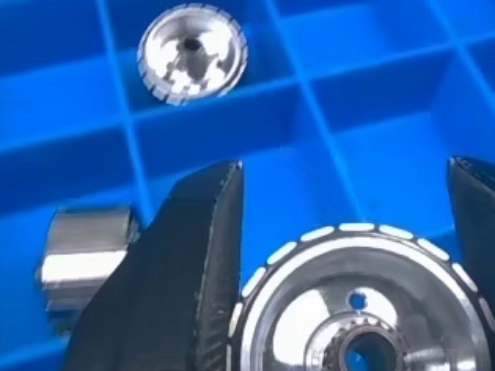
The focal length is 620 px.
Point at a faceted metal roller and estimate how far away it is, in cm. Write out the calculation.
Pixel: (194, 47)
Endpoints: (139, 63), (245, 40)
Size in pixels = sqrt((245 - 139)**2 + (63 - 40)**2) = 108 px
True size ~ 3.5 cm
Distance from the camera = focal length * true size / size in pixels = 620 * 3.5 / 108 = 20.1 cm
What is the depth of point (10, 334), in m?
0.17
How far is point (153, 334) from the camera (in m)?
0.07
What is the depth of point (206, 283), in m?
0.08
